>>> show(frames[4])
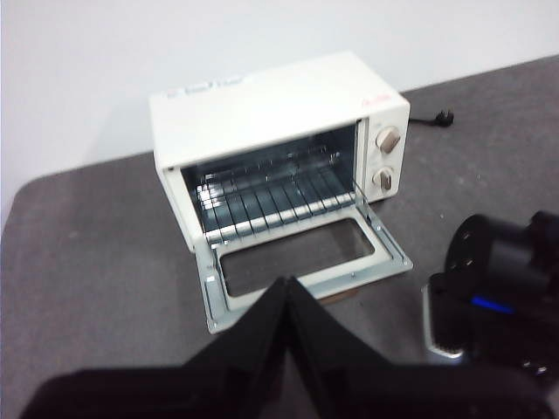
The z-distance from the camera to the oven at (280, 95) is 60.8 centimeters.
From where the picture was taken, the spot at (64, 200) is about 79.9 centimeters away.
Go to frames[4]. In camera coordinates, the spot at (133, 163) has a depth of 86.8 centimeters.
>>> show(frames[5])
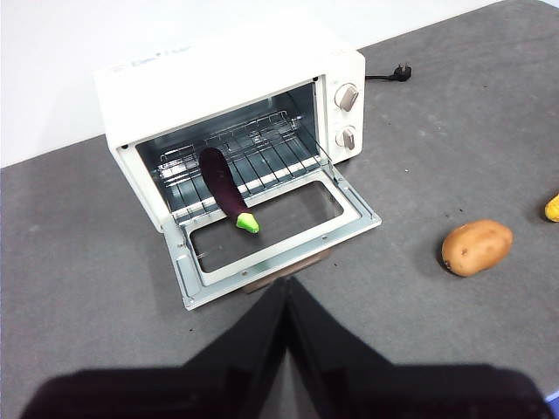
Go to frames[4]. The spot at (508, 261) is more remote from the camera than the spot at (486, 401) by 23.2 centimeters.
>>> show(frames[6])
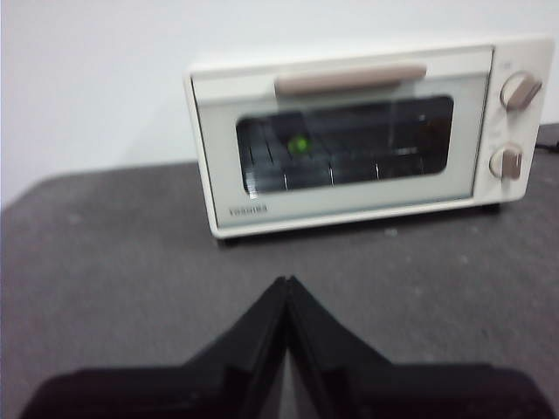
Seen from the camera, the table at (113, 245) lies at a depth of 48.7 centimeters.
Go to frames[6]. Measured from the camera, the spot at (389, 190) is 44.2 centimeters away.
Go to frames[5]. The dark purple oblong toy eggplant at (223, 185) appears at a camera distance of 54.8 centimeters.
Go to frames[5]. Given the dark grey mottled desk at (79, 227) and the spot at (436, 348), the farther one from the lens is the dark grey mottled desk at (79, 227).
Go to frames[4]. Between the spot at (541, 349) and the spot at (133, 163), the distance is 80.2 centimeters.
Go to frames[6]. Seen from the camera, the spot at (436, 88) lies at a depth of 39.4 centimeters.
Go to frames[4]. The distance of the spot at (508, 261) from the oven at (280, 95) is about 42.2 centimeters.
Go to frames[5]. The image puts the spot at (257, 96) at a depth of 51.9 centimeters.
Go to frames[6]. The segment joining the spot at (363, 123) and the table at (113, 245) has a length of 33.0 centimeters.
